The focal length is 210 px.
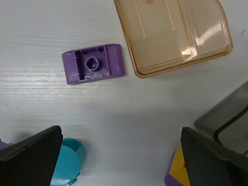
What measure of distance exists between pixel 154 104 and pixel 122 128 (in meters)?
0.044

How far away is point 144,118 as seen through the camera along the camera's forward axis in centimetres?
22.9

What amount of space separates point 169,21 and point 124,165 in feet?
0.540

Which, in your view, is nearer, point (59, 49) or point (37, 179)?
point (37, 179)

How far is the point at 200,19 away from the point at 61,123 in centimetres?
18.8

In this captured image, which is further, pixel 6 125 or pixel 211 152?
pixel 6 125

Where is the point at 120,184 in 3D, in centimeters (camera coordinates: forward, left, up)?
(23.1, 0.4, -10.4)

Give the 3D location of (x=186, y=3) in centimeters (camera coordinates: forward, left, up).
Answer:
(22.5, -6.7, 9.5)

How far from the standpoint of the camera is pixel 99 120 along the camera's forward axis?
229 millimetres

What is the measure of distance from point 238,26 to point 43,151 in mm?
229

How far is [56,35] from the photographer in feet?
0.745

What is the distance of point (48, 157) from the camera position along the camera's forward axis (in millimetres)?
126

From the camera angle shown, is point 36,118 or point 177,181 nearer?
point 177,181

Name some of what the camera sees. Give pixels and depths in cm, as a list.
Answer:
- purple-and-yellow brick (180, 178): 19.2 cm
- peach-tan tray (172, 21): 22.6 cm
- teal brick (68, 162): 19.8 cm
- flat purple brick (93, 64): 21.1 cm

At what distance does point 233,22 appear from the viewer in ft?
0.744

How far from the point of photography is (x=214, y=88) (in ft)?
0.750

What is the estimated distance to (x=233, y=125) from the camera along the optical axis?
9.04 inches

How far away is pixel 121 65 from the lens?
21.4 cm
